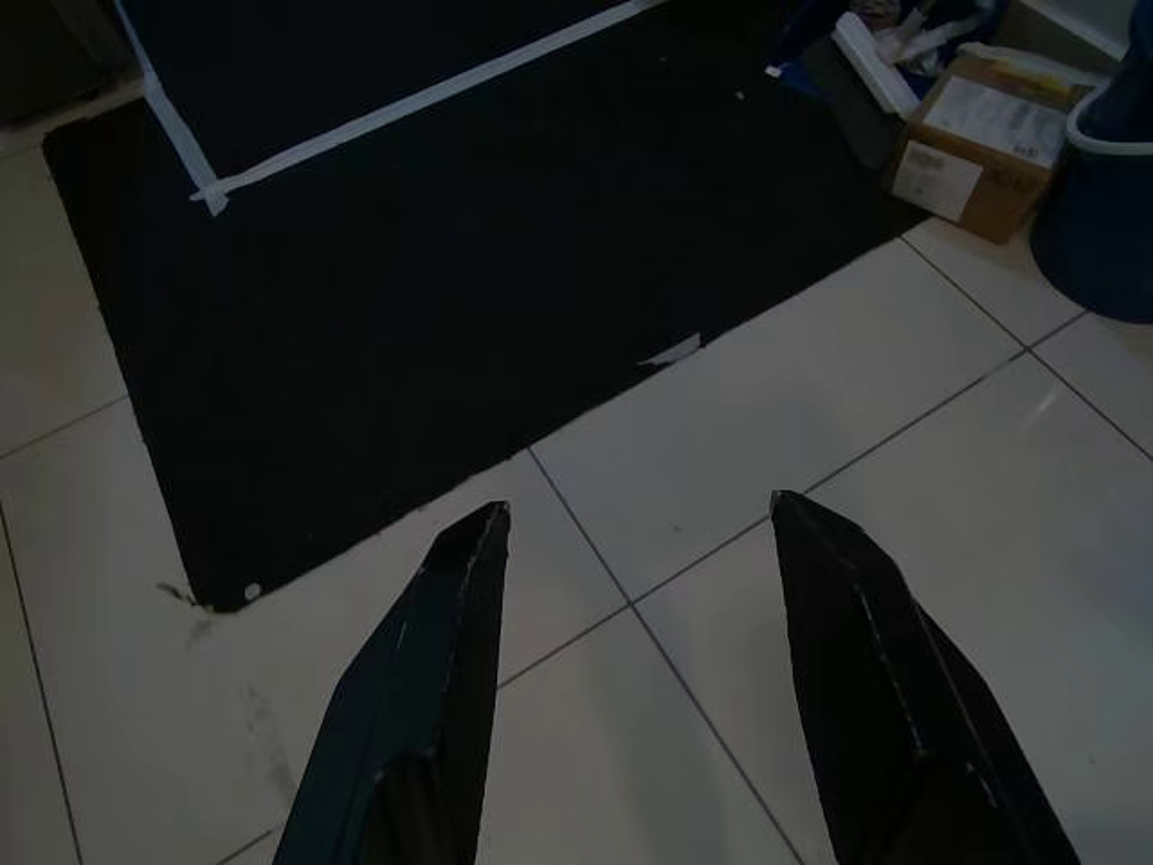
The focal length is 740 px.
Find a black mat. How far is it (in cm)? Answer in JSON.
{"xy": [417, 289], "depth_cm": 96.2}
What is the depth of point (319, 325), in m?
0.945
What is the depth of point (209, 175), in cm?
108.8
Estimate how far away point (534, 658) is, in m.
0.737
